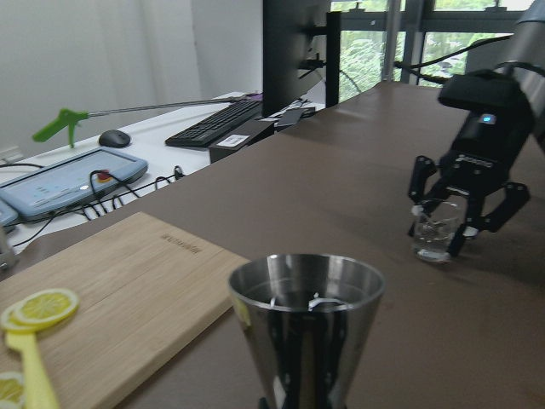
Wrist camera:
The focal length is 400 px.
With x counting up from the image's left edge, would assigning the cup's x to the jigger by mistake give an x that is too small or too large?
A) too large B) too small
A)
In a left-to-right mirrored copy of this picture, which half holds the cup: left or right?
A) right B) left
B)
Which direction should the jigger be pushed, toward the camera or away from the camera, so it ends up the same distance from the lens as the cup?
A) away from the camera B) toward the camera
A)
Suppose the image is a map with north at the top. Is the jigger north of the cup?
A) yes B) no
B)
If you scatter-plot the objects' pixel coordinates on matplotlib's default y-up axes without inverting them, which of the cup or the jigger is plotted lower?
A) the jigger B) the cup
B)
